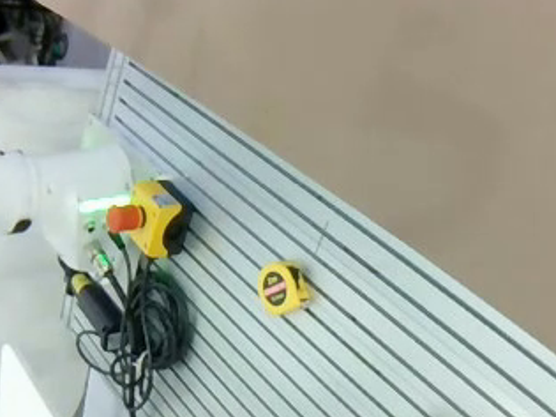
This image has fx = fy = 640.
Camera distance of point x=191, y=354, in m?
0.876m
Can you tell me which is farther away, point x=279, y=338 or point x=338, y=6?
point x=279, y=338
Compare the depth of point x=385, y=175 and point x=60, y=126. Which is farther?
point x=60, y=126
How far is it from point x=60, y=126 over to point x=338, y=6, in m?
1.763m
